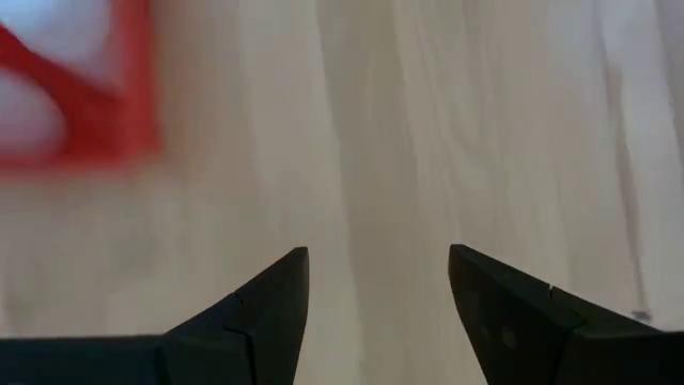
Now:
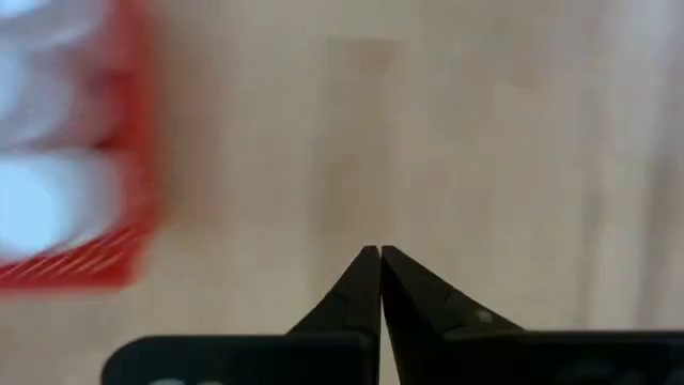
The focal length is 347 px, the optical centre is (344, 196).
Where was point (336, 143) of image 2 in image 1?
[336, 64]
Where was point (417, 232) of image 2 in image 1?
[431, 136]
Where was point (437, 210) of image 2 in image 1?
[446, 111]
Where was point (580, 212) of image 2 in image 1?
[586, 93]
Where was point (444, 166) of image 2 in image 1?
[442, 70]
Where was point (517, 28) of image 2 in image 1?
out of view
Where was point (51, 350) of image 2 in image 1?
[94, 308]
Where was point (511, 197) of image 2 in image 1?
[514, 89]
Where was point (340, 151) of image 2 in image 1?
[341, 71]
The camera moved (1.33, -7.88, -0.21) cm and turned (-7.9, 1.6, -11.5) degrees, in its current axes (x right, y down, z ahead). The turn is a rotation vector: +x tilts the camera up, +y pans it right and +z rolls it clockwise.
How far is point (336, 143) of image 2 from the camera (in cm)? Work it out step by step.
Same point in image 1: (336, 64)
Lens distortion: small
Without the rotation = (336, 64) rotated by (7.9, -1.6, 11.5) degrees = (359, 6)
Disparity in y = 6 - 143 = -137 px
Pixels from centre = 6 - 196 = -190 px
Depth = (focal length × move down - pixels from centre × move ahead) / disparity = (347 × (-7.88) - (-190) × (-0.21)) / (-137) = (-2734.36 - 39.9) / (-137) = -2774.26 / (-137) = 20.3 cm
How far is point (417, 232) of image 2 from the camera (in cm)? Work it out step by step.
Same point in image 1: (431, 136)
Lens distortion: small
Without the rotation = (431, 136) rotated by (7.9, -1.6, 11.5) degrees = (439, 104)
Disparity in y = 104 - 232 = -128 px
Pixels from centre = 104 - 196 = -92 px
Depth = (focal length × move down - pixels from centre × move ahead) / disparity = (347 × (-7.88) - (-92) × (-0.21)) / (-128) = (-2734.36 - 19.32) / (-128) = -2753.68 / (-128) = 21.5 cm
